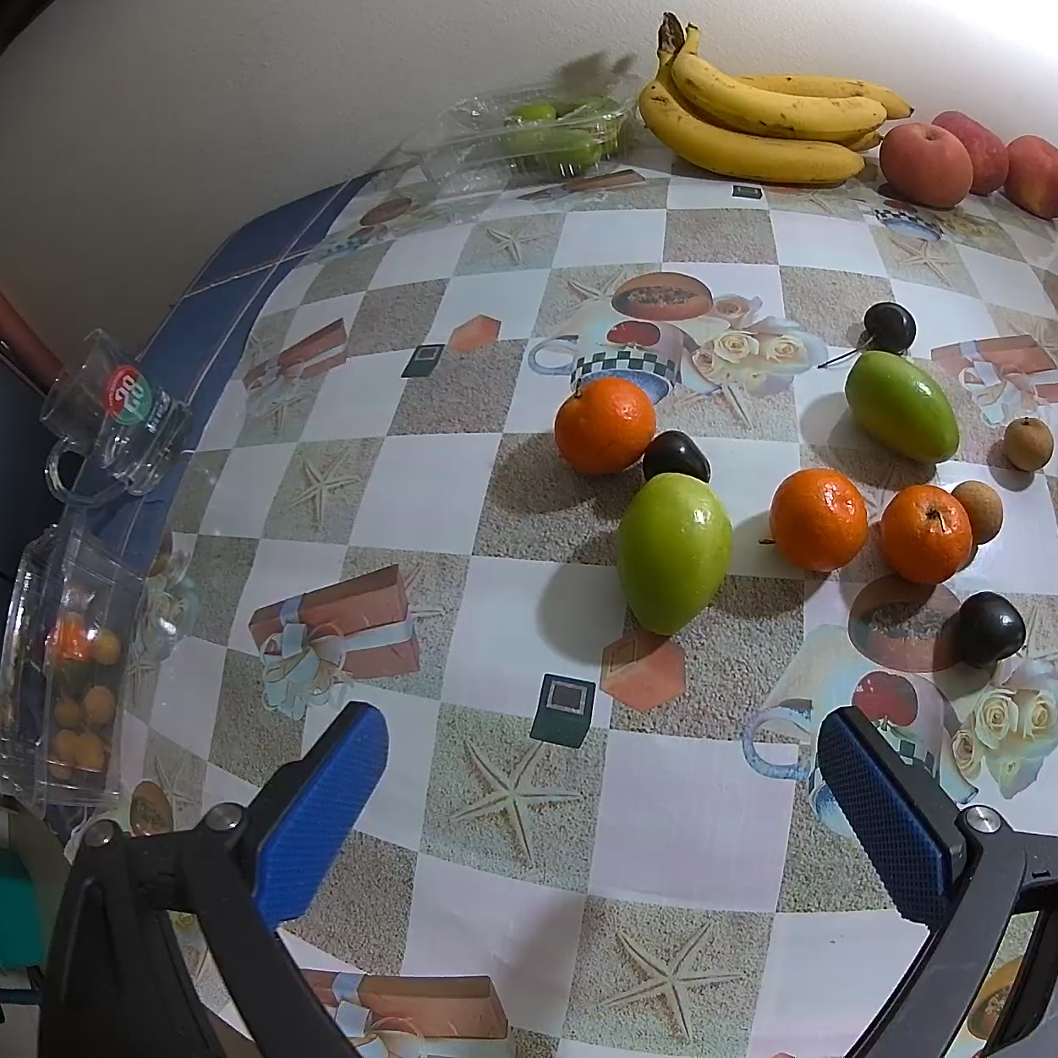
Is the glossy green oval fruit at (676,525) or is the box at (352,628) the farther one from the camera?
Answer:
box
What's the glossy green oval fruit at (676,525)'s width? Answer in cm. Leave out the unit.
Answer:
3.7
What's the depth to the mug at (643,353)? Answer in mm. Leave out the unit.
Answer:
240
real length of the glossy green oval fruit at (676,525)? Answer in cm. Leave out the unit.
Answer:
5.4
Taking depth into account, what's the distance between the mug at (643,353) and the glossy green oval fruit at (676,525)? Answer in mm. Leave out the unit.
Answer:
116
